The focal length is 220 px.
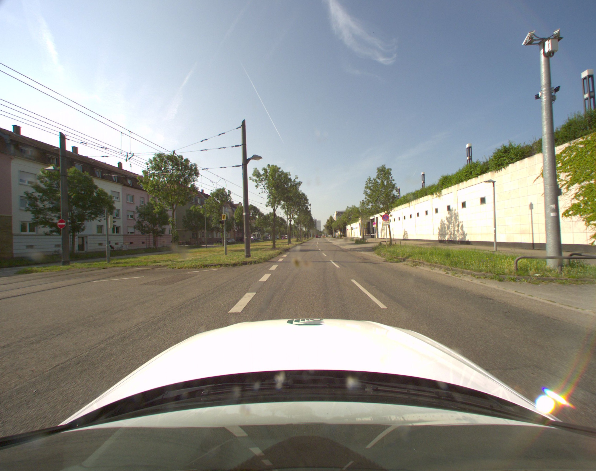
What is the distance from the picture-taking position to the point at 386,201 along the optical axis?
20.8 meters

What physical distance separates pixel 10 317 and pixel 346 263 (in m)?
11.6

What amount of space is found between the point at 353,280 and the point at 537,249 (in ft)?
47.2

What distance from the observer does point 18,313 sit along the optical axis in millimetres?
4704

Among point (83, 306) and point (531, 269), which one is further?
point (531, 269)

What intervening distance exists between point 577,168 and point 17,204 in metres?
51.4

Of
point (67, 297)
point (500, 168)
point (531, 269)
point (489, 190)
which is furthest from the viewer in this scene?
point (489, 190)

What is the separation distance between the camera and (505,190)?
16.0 meters

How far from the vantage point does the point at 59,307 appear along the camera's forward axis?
510cm

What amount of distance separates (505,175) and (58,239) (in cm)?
5134

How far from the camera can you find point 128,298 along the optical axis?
5852mm

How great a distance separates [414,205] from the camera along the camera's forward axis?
3129 cm

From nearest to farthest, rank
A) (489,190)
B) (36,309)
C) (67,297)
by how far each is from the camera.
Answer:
(36,309)
(67,297)
(489,190)

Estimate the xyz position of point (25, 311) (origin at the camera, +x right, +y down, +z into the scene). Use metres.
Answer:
(-6.06, 1.66, 4.88)

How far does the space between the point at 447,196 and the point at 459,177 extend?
2.51 meters

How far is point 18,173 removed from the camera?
1077 inches

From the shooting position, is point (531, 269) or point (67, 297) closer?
point (67, 297)

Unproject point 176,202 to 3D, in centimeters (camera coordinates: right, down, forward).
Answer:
(-1392, -343, 2478)

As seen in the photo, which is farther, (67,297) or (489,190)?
(489,190)

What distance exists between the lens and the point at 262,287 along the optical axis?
7001 mm

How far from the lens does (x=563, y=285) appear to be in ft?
19.5

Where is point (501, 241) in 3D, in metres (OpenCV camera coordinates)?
(14.86, 0.55, 16.60)

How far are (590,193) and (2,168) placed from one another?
5174 centimetres
